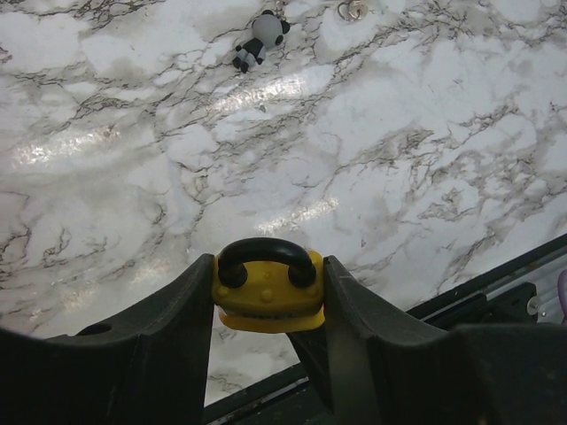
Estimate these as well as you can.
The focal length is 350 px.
What's the z-distance of the spot at 264,235 from the camera?
Options: 13.7 inches | 24.9 inches
=> 13.7 inches
What's the z-distance of the spot at 353,57 from the camera?
Options: 30.0 inches | 13.8 inches
=> 13.8 inches
What's the z-distance of the spot at 532,342 from the camera?
Options: 0.7 inches | 1.3 inches
=> 1.3 inches
What's the z-distance of the spot at 114,310 from the camera?
Options: 12.1 inches | 7.4 inches
=> 12.1 inches
What's the z-distance of the spot at 181,306 from the camera?
Options: 1.2 inches | 3.5 inches | 2.1 inches | 0.7 inches
=> 3.5 inches
